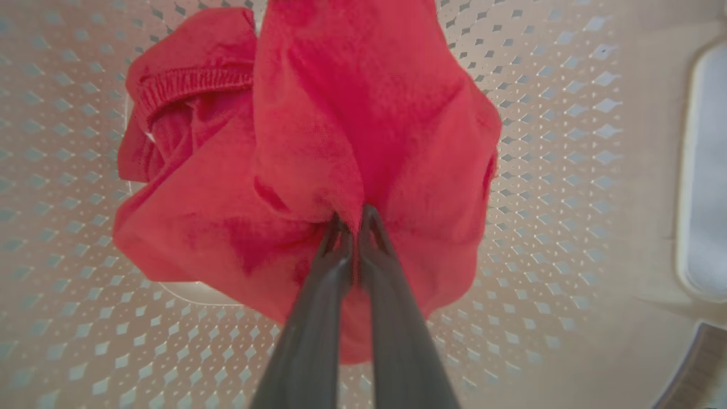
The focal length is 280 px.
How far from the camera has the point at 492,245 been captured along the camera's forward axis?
0.214m

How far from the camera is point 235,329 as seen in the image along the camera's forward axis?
200mm

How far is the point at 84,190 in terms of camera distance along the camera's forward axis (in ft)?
0.473

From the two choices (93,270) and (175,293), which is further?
(175,293)

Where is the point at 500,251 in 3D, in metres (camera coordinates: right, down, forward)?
(0.102, 0.041, 0.206)

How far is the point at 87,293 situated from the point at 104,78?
115 millimetres

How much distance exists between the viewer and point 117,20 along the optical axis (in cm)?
13.3

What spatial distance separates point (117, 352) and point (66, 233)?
0.225 feet

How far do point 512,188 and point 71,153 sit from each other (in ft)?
0.878

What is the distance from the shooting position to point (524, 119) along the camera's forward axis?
0.614ft

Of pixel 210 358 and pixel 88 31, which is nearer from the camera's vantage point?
pixel 88 31

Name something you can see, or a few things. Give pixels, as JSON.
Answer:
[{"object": "basket", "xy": [568, 142]}, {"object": "red clothes", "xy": [318, 142]}]

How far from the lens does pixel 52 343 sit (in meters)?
0.115

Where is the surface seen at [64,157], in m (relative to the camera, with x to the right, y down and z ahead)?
(-0.147, -0.020, 0.132)

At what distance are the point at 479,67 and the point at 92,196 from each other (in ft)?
0.821

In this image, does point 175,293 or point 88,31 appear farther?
point 175,293

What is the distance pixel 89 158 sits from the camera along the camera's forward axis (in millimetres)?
147

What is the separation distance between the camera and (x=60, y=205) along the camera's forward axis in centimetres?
13.1
